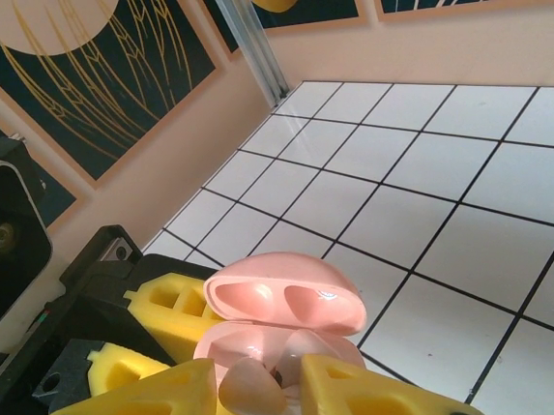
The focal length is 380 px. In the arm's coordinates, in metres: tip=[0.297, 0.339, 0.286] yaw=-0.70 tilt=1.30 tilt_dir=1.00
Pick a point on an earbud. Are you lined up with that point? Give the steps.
Earbud: at (250, 394)
Spot straight below the gripper: (257, 377)
Error right in the picture ≈ -0.001 m
Error up in the picture ≈ -0.005 m
Picture right, in the arm's axes = (cos(yaw), sin(yaw)) = (cos(-0.70), sin(-0.70)) = (0.765, -0.644)
Picture up, in the arm's axes = (-sin(yaw), cos(yaw)) = (0.644, 0.765)
Move = error right × picture right + error up × picture up = -0.001 × (0.765, -0.644) + (-0.005) × (0.644, 0.765) = (-0.004, -0.003) m
New position = tip + move = (0.297, 0.339) + (-0.004, -0.003) = (0.293, 0.336) m
Distance to move = √((-0.004)² + (-0.003)²) = 0.005 m
Lined up (within 0.02 m)? 0.005 < 0.02, so yes
